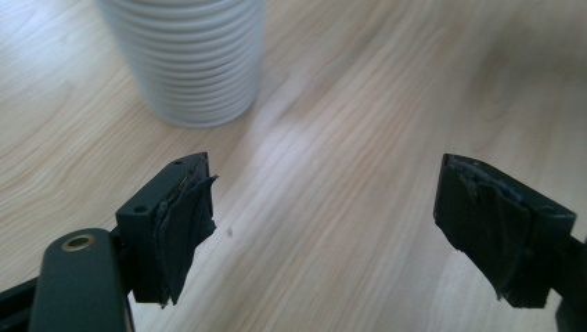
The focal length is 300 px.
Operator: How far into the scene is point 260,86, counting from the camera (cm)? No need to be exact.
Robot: About 19 centimeters.
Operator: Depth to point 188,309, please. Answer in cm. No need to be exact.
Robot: About 14 centimeters.
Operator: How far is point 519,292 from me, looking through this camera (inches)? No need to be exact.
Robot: About 3 inches.
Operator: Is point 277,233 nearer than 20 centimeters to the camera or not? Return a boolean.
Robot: True
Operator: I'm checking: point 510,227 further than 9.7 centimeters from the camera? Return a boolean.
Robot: False
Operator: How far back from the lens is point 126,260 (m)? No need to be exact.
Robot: About 0.07 meters.
